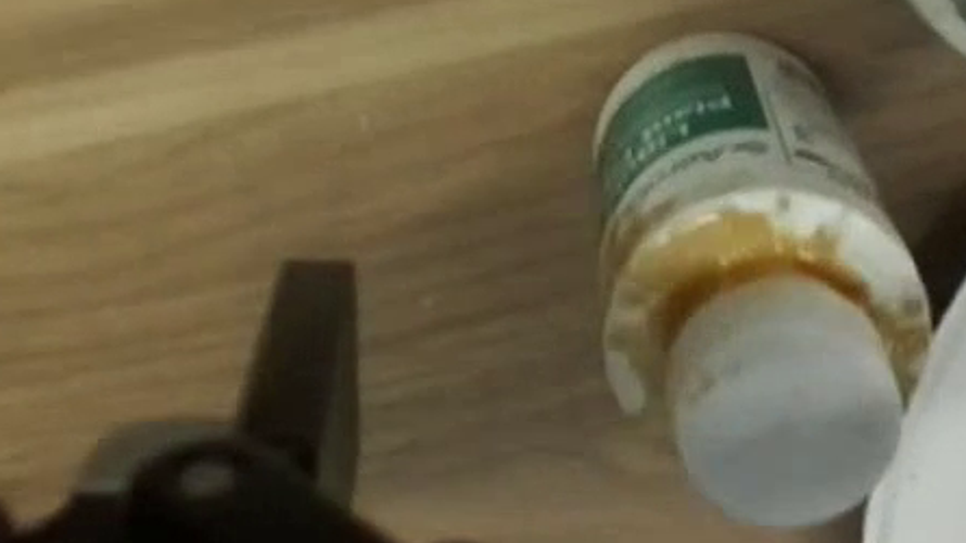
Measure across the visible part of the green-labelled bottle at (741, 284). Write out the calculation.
Real size ≈ 4.0 cm
Endpoints: (603, 357), (884, 210)
Size in pixels = √((884 − 603)² + (357 − 210)²) = 317 px
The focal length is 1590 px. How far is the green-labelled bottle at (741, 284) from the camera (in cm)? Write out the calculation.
Depth = focal length × real size / size in pixels = 1590 × 4.0 / 317 = 20.1 cm
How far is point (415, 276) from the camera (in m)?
0.284
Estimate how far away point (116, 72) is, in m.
0.276
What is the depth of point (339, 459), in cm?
13.7
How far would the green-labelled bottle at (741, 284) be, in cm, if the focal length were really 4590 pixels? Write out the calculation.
Depth = focal length × real size / size in pixels = 4590 × 4.0 / 317 = 57.9 cm
